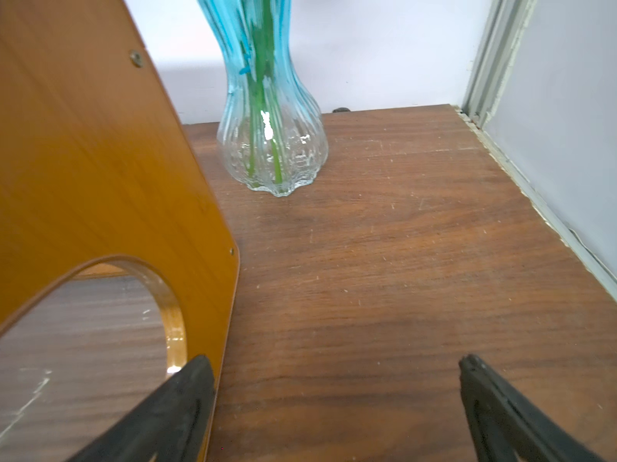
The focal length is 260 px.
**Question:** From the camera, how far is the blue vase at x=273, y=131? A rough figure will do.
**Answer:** 24 cm

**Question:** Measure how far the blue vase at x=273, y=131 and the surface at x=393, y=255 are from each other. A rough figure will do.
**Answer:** 15 cm

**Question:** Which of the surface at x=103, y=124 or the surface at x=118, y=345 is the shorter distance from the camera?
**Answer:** the surface at x=103, y=124

